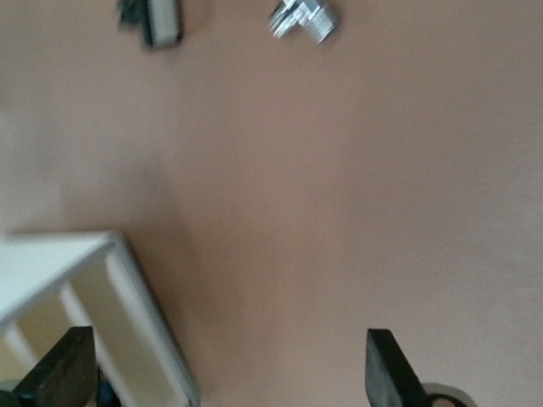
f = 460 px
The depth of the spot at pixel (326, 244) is 40.3 cm.
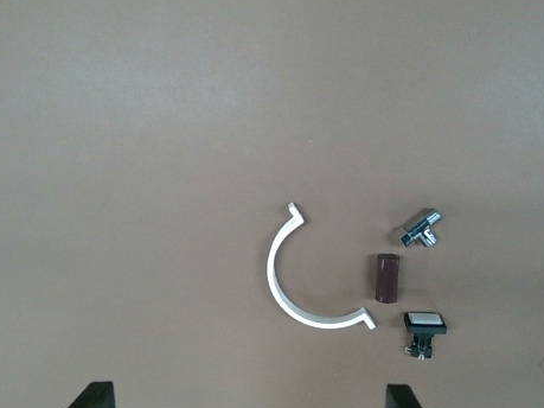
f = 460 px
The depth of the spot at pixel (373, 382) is 63.9 cm.
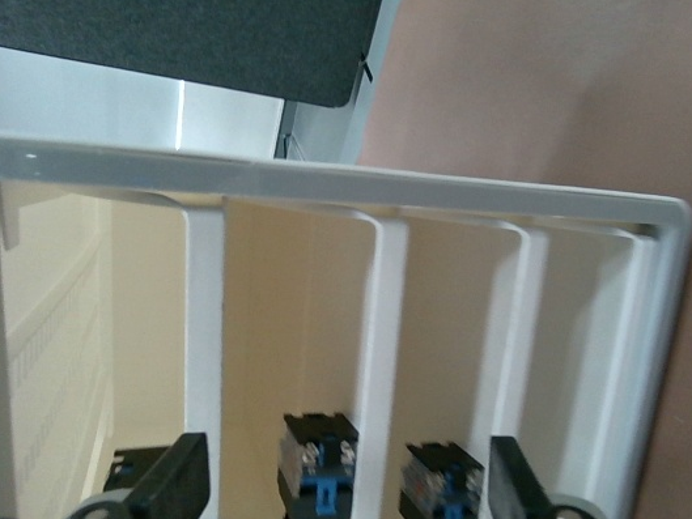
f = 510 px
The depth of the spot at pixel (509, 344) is 22.0 cm.
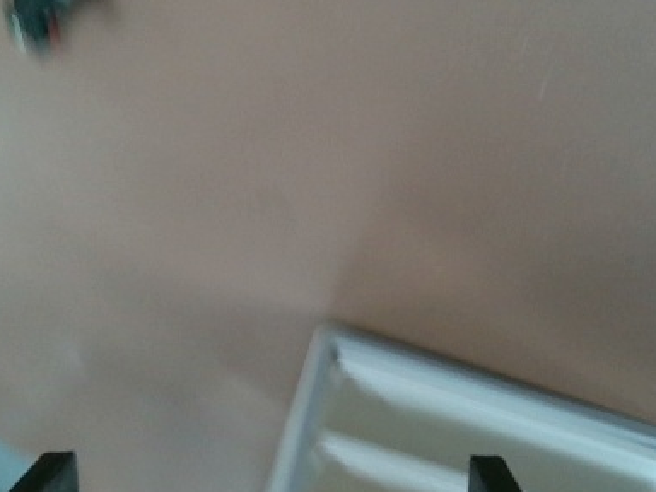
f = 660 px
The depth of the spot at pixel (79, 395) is 61.5 cm.
